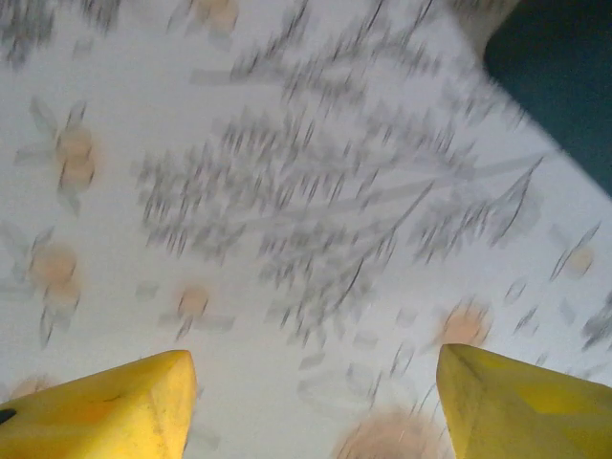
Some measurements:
Q: Tell me if the spot at pixel (205, 117) is nearer to the camera than 6 cm. Return a boolean.
A: False
Q: the camera and the spot at pixel (580, 207) less than 10 cm apart? Return a boolean.
A: False
Q: Need depth of the spot at pixel (404, 419) from the camera.
A: 12.8 cm
Q: If I'm looking through this camera, how far away is the spot at pixel (497, 328)?
A: 12.9 cm
Q: From where this photo was taken, how far away is the spot at pixel (562, 269)?
A: 12.9 cm
Q: what depth is the spot at pixel (294, 64) at
A: 11.5 cm
Q: Estimate how far from the lens the spot at pixel (525, 219) is.
A: 12.7 cm
Q: I'd like to know the distance between the spot at pixel (580, 207) and the spot at pixel (525, 219).
A: 2.1 cm
